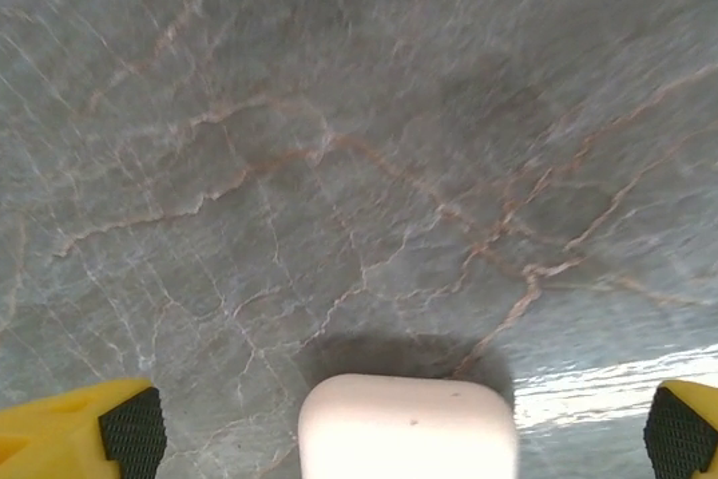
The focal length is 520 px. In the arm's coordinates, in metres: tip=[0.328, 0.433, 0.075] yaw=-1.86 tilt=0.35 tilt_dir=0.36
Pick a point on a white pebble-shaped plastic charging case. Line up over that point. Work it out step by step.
White pebble-shaped plastic charging case: pixel (404, 455)
Going straight down, the gripper lands at: (444, 300)
Error right in the image ≈ -0.007 m
Error up in the image ≈ -0.036 m
Image right, in the arm's axes = (cos(yaw), sin(yaw)) = (cos(-1.86), sin(-1.86)) = (-0.285, -0.958)
Image up, in the arm's axes = (-sin(yaw), cos(yaw)) = (0.958, -0.285)
Move = error right × image right + error up × image up = -0.007 × (-0.285, -0.958) + (-0.036) × (0.958, -0.285) = (-0.032, 0.017) m
Goal = tip + move = (0.328, 0.433) + (-0.032, 0.017) = (0.296, 0.450) m
Length of the move = √((-0.032)² + 0.017²) = 0.036 m
Already lined up (within 0.02 m)? 0.036 ≥ 0.02, so no
